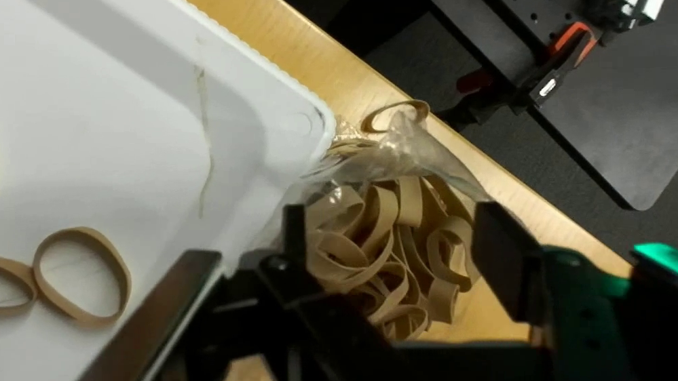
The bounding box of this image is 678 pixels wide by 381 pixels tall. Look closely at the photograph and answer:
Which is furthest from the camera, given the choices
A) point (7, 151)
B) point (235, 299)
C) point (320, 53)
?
point (320, 53)

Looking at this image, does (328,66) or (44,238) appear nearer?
(44,238)

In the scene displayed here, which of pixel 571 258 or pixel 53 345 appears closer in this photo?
pixel 571 258

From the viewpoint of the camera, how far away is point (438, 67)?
4.053 feet

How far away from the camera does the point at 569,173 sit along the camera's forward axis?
1.493 m

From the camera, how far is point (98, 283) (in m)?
0.224

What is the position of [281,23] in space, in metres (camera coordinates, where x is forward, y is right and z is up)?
(0.412, -0.048, 0.140)

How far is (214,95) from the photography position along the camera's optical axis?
23.6 cm

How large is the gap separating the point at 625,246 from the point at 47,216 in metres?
1.666

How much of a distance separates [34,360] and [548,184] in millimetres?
1461

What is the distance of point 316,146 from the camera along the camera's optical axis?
0.813 feet

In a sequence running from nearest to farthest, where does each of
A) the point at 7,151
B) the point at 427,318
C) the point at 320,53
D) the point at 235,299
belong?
the point at 235,299, the point at 7,151, the point at 427,318, the point at 320,53

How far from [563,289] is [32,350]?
0.220m

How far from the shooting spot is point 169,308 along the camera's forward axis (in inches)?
4.02

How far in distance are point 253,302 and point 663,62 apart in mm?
556

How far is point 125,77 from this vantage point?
0.228m

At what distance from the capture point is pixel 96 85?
0.735ft

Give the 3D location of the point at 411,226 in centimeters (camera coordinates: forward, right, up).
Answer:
(27.3, 3.9, -1.9)

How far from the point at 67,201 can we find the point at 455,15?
367 mm

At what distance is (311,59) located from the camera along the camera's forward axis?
419mm

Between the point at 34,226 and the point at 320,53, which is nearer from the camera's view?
the point at 34,226

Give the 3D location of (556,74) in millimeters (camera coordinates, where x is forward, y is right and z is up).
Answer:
(437, 185, 100)
